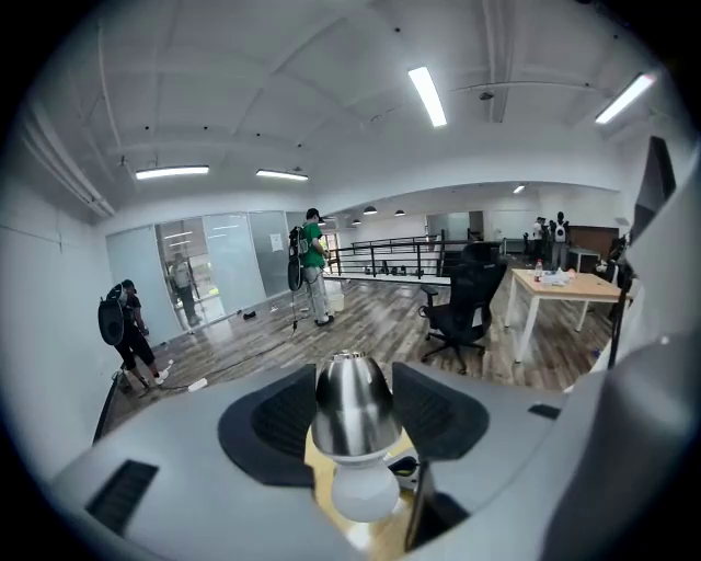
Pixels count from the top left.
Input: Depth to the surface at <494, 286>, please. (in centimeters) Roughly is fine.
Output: 108 cm
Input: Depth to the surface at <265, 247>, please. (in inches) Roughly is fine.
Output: 163 in
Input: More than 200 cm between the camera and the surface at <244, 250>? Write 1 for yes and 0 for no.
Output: 1
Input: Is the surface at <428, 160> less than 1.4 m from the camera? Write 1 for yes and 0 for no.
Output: 0
